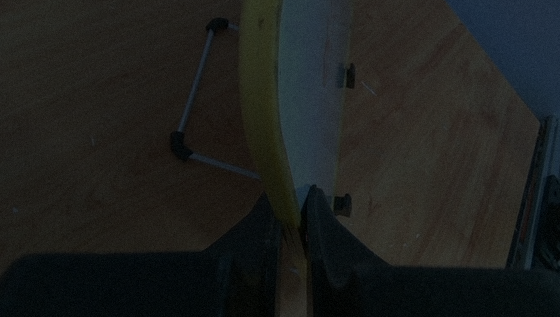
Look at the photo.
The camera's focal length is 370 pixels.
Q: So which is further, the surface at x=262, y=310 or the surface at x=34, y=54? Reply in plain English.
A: Looking at the surface at x=262, y=310 and the surface at x=34, y=54, the one further back is the surface at x=34, y=54.
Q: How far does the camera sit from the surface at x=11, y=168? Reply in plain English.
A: The z-distance from the camera to the surface at x=11, y=168 is 24.0 centimetres.
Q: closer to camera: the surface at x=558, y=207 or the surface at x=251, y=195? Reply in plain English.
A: Comparing the surface at x=558, y=207 and the surface at x=251, y=195, the smaller distance from the camera belongs to the surface at x=251, y=195.
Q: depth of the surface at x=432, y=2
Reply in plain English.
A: The surface at x=432, y=2 appears at a camera distance of 65.2 centimetres.
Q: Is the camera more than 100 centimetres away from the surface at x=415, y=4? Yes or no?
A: no
